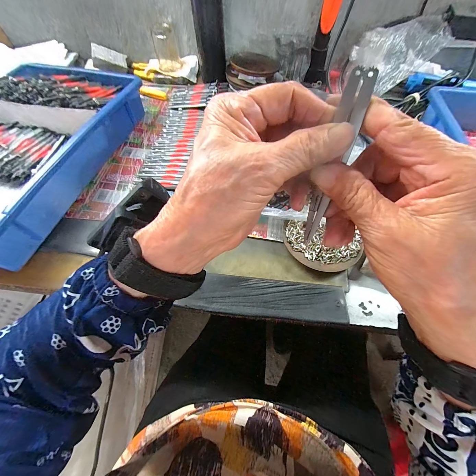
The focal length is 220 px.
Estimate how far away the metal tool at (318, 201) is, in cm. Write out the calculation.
Edges: (367, 69), (305, 243)
Physical span parallel to the image plane: about 11.6 cm
Apparent span = sqrt((367 - 305)^2 + (243 - 69)^2) = 185 px
Depth = focal length * physical span / apparent span = 220 * 11.6 / 185 = 13.8 cm
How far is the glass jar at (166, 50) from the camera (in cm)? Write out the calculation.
Edges: (159, 21), (172, 72)
Physical span parallel to the image plane: about 13.0 cm
Apparent span = sqrt((172 - 159)^2 + (72 - 21)^2) = 53 px
Depth = focal length * physical span / apparent span = 220 * 13.0 / 53 = 54.0 cm
